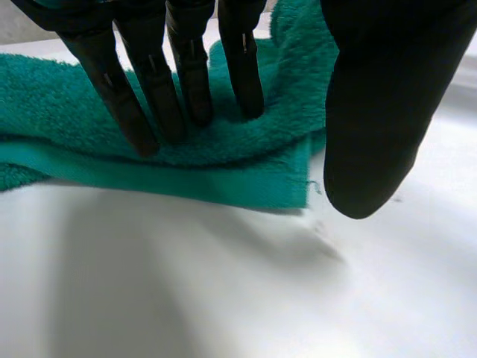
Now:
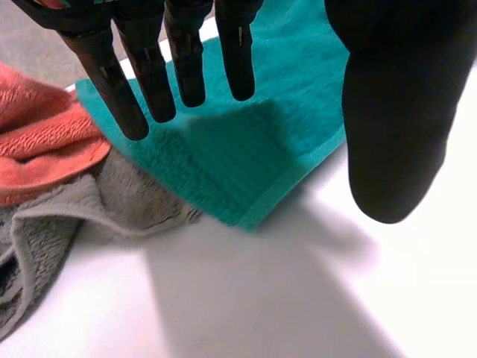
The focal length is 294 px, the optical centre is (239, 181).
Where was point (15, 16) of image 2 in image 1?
out of view
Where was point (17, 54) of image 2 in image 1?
out of view
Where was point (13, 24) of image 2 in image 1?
out of view
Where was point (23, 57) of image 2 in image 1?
out of view
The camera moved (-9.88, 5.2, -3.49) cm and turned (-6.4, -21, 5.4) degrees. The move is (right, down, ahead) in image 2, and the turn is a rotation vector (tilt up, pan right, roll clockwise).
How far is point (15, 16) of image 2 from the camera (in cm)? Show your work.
Same point in image 1: out of view, so can't triangulate
Estimated depth ≈ 54.2 cm
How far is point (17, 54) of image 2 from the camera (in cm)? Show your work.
Same point in image 1: out of view, so can't triangulate
Estimated depth ≈ 56.9 cm
